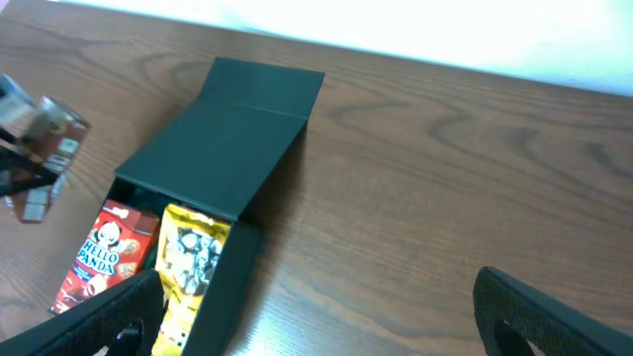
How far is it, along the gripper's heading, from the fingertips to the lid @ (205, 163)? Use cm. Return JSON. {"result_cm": 31.2}
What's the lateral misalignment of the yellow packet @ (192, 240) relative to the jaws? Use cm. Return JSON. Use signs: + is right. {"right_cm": -14.6}
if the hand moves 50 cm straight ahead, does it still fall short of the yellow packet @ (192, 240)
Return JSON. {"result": false}
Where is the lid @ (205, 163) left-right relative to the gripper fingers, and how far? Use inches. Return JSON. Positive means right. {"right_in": -5.6}
